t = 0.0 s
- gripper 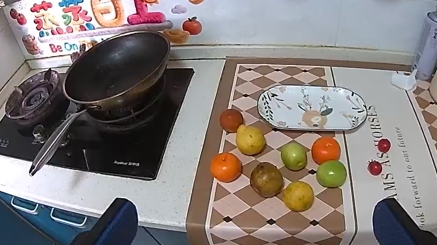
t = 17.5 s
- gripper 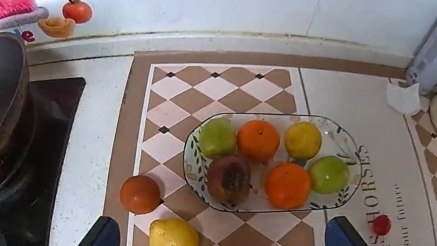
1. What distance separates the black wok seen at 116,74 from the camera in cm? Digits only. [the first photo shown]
75.4
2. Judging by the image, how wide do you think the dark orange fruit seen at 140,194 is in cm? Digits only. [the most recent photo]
5.6
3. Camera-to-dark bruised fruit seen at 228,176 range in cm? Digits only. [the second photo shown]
34.1
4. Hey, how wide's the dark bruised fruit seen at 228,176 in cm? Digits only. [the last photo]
5.3
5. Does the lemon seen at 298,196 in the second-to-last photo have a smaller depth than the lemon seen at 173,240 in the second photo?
no
